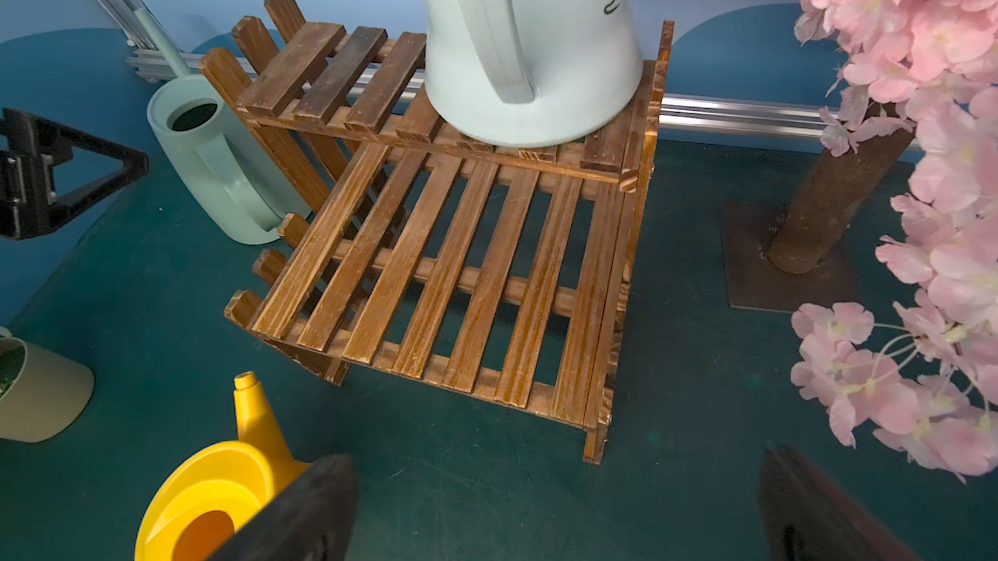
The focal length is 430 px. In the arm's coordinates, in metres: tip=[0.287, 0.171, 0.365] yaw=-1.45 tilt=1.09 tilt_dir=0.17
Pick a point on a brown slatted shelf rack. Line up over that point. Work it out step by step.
Brown slatted shelf rack: at (453, 251)
Where the gripper would land: (575, 557)
Error right in the image ≈ -0.097 m
Error up in the image ≈ 0.204 m
Image right, in the arm's axes = (cos(yaw), sin(yaw)) = (cos(-1.45), sin(-1.45)) = (0.121, -0.993)
Image up, in the arm's axes = (-sin(yaw), cos(yaw)) = (0.993, 0.121)
Move = error right × image right + error up × image up = -0.097 × (0.121, -0.993) + 0.204 × (0.993, 0.121) = (0.191, 0.121) m
Target = tip + move = (0.287, 0.171) + (0.191, 0.121) = (0.478, 0.292) m
Distance to move = √(0.191² + 0.121²) = 0.226 m
Already lined up (within 0.02 m)? 0.226 ≥ 0.02, so no
